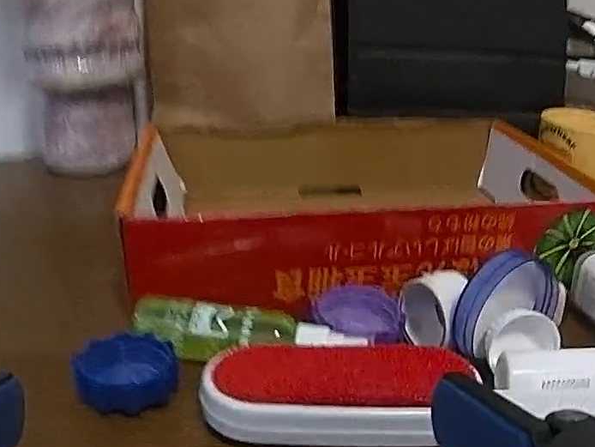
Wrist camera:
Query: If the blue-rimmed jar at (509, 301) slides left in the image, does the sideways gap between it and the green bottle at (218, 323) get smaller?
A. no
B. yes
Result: B. yes
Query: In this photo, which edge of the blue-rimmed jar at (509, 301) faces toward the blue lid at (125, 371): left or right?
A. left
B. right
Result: A. left
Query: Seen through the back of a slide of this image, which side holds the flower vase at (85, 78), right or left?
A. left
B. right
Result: B. right
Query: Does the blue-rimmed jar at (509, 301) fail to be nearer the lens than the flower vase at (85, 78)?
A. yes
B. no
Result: B. no
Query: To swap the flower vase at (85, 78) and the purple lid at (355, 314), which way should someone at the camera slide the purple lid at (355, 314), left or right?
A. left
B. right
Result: A. left
